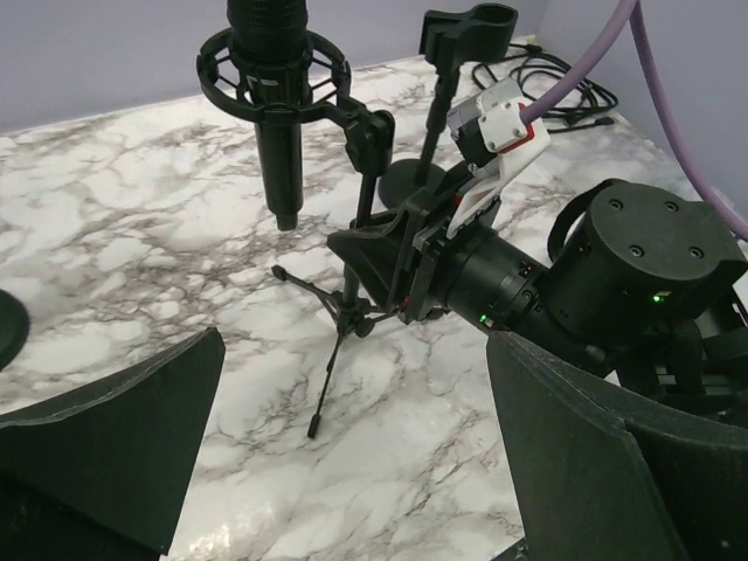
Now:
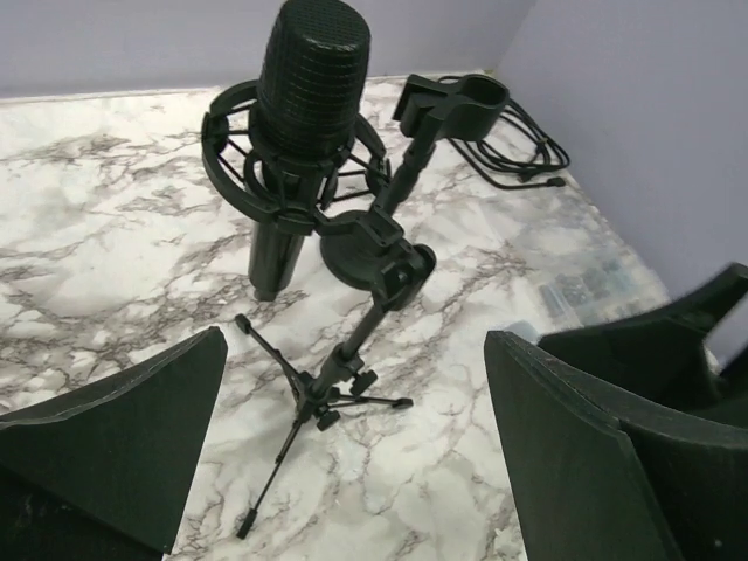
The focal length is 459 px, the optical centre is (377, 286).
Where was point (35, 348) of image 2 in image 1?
[162, 273]
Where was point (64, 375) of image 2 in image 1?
[183, 291]
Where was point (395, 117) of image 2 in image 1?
[421, 51]
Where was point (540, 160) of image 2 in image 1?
[586, 105]
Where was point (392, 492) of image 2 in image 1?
[453, 378]
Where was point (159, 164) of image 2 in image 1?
[242, 140]
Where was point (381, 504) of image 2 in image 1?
[444, 387]
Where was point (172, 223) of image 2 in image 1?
[255, 182]
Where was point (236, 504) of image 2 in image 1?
[318, 382]
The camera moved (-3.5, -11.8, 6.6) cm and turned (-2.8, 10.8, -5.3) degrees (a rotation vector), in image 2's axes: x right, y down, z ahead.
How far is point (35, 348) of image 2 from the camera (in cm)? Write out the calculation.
In image 1: (162, 273)
Lens distortion: small
With the camera's turn undone = (162, 273) rotated by (2.8, -10.8, 5.3) degrees = (47, 221)
Disparity in y = 221 - 348 = -127 px
Pixels from centre = 221 - 286 = -65 px
Depth = (focal length * move down - pixels from centre * move ahead) / disparity = (459 * (-11.8) - (-65) * 6.6) / (-127) = (-5416.2 - (-429)) / (-127) = -4987.2 / (-127) = 39.3 cm
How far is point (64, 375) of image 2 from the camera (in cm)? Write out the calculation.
In image 1: (183, 291)
Lens distortion: small
With the camera's turn undone = (183, 291) rotated by (2.8, -10.8, 5.3) degrees = (72, 244)
Disparity in y = 244 - 375 = -131 px
Pixels from centre = 244 - 286 = -42 px
Depth = (focal length * move down - pixels from centre * move ahead) / disparity = (459 * (-11.8) - (-42) * 6.6) / (-131) = (-5416.2 - (-277.2)) / (-131) = -5139 / (-131) = 39.2 cm
